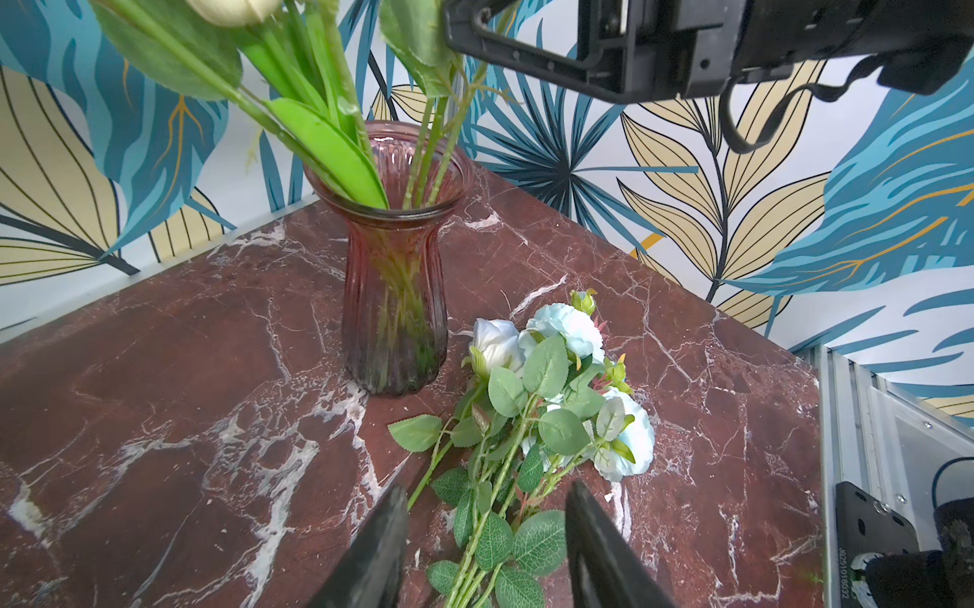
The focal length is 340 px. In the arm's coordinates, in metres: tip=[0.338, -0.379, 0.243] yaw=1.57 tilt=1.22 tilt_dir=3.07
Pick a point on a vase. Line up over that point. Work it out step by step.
Vase: at (393, 315)
Spot straight below the gripper: (428, 582)
Offset right in the picture ≈ -0.050 m
Offset up in the picture ≈ 0.143 m
Picture right, in the arm's axes = (cos(yaw), sin(yaw)) = (cos(1.57), sin(1.57)) = (0.001, 1.000)
Picture up, in the arm's axes = (-sin(yaw), cos(yaw)) = (-1.000, 0.001)
Move = offset right × picture right + offset up × picture up = -0.050 × (0.001, 1.000) + 0.143 × (-1.000, 0.001) = (-0.143, -0.050) m
Target = tip + move = (0.338, -0.379) + (-0.143, -0.050) = (0.195, -0.429) m
Length of the move = √((-0.143)² + (-0.050)²) = 0.151 m
Already lined up (within 0.02 m)? 0.151 ≥ 0.02, so no
